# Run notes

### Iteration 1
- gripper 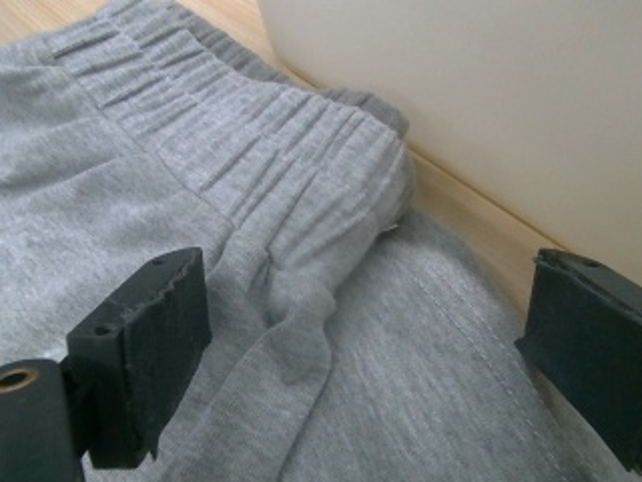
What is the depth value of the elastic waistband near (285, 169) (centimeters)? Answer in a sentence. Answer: The estimated depth of the elastic waistband near (285, 169) from the camera is 12.4 centimeters.
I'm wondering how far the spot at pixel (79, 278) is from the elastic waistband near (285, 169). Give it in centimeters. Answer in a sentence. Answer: The real-world distance between the elastic waistband near (285, 169) and the spot at pixel (79, 278) is approximately 6.0 centimeters.
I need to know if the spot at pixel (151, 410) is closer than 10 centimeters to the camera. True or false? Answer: true

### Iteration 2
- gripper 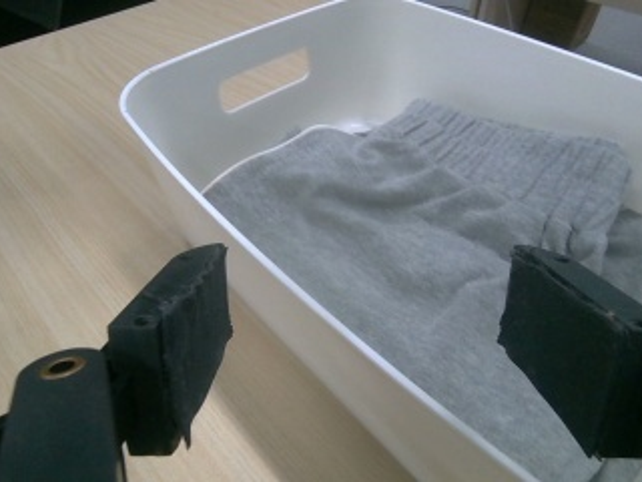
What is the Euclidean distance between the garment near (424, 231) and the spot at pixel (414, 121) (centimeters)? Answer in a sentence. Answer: In the real scene, the garment near (424, 231) and the spot at pixel (414, 121) are separated by 7.3 centimeters, point to point.
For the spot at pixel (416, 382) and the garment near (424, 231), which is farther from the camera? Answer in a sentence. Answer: Comparing the garment near (424, 231) and the spot at pixel (416, 382), the more distant object is the garment near (424, 231).
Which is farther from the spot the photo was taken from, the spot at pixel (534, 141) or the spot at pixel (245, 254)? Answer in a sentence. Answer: Of the spot at pixel (534, 141) and the spot at pixel (245, 254), the one farther from the camera is the spot at pixel (534, 141).
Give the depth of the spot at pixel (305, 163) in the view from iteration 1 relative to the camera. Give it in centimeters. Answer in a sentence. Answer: The spot at pixel (305, 163) in the view from iteration 1 is at a depth of 12.4 centimeters.
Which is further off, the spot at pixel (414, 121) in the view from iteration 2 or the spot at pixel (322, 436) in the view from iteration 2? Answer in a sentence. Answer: Between the spot at pixel (414, 121) in the view from iteration 2 and the spot at pixel (322, 436) in the view from iteration 2, the object deeper in the scene is the spot at pixel (414, 121) in the view from iteration 2.
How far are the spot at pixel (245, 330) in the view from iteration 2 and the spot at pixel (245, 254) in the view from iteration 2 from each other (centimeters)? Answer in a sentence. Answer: The estimated distance from the spot at pixel (245, 254) in the view from iteration 2 to the spot at pixel (245, 330) in the view from iteration 2 is 9.4 centimeters.
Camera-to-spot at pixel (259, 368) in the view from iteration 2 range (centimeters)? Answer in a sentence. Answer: The distance from the camera to the spot at pixel (259, 368) in the view from iteration 2 is 21.6 centimeters.
